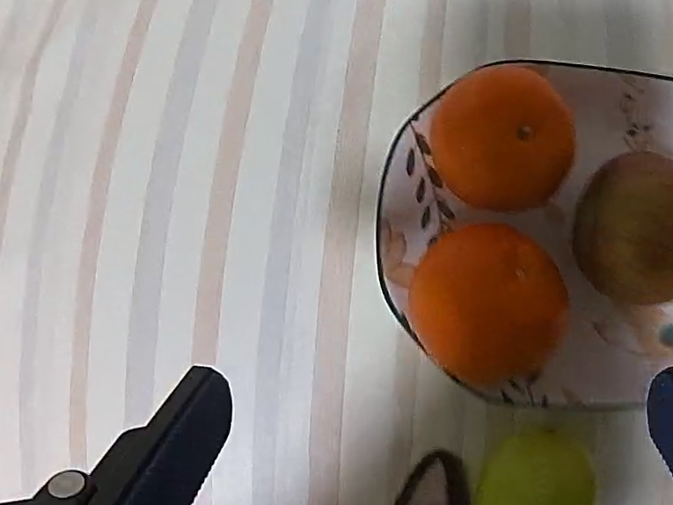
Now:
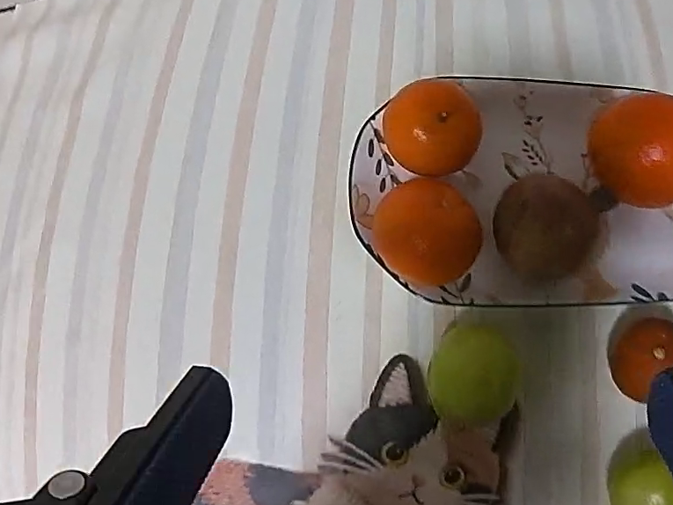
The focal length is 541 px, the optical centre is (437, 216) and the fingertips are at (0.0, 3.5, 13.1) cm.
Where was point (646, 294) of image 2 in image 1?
out of view
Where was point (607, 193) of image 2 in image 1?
out of view
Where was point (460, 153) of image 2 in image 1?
[543, 182]
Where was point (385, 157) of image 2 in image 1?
[432, 175]
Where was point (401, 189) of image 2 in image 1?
[455, 239]
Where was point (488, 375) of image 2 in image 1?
[555, 496]
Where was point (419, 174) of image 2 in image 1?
[481, 210]
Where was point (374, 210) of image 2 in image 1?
[413, 262]
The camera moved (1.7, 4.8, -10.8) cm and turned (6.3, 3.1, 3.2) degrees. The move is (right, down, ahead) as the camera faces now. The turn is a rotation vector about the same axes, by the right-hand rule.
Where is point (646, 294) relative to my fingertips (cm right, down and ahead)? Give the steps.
Match in image 1: out of view, so can't triangulate
Depth ≈ 32.7 cm
Right of the camera ≈ 13.4 cm
Down from the camera ≈ 5.0 cm
Offset = (right, down, depth) − fingertips = (13.4, 5.0, 32.7) − (0.0, 3.5, 13.1) = (13.4, 1.5, 19.6) cm
Between the fingers? no
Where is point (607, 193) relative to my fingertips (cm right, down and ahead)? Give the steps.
Match in image 1: out of view, so can't triangulate
Depth ≈ 36.5 cm
Right of the camera ≈ 11.9 cm
Down from the camera ≈ -1.6 cm
Offset = (right, down, depth) − fingertips = (11.9, -1.6, 36.5) − (0.0, 3.5, 13.1) = (11.9, -5.1, 23.4) cm
Between the fingers? no
